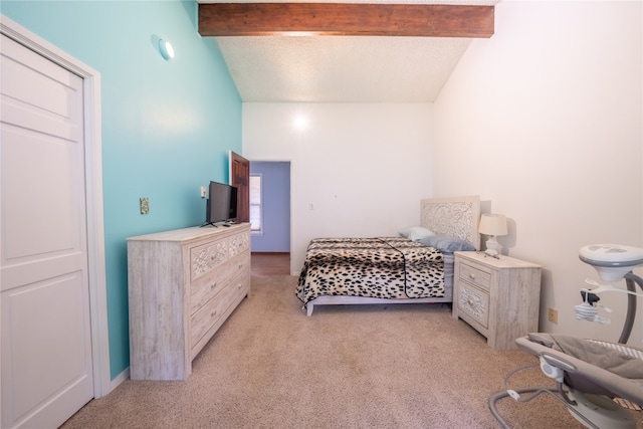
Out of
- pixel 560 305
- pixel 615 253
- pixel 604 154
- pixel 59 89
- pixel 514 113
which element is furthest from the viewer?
pixel 514 113

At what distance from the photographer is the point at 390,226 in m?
4.09

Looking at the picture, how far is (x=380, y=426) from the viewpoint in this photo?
4.08 feet

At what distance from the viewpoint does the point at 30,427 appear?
111 cm

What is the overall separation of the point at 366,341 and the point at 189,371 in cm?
138

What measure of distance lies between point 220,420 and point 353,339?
1.15 metres

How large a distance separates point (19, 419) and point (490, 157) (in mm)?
4080

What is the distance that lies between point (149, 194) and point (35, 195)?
0.69 m

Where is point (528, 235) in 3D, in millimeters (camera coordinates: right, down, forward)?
(1950, 198, 2148)

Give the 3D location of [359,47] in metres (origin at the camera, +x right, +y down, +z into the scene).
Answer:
(0.50, -2.21, 3.02)

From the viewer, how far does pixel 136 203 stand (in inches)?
65.9

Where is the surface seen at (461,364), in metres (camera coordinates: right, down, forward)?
(1.05, 1.13, 1.72)

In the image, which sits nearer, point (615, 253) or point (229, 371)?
point (615, 253)

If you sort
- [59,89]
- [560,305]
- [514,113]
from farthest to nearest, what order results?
[514,113]
[560,305]
[59,89]

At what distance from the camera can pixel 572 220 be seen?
176 cm

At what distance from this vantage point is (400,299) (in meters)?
2.55

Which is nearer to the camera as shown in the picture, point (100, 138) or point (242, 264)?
point (100, 138)

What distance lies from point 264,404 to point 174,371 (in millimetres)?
692

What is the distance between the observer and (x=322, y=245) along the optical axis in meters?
3.15

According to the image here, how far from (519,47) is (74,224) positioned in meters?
3.86

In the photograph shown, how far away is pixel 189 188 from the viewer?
96.2 inches

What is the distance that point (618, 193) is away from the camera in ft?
4.89

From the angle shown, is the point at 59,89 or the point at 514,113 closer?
the point at 59,89
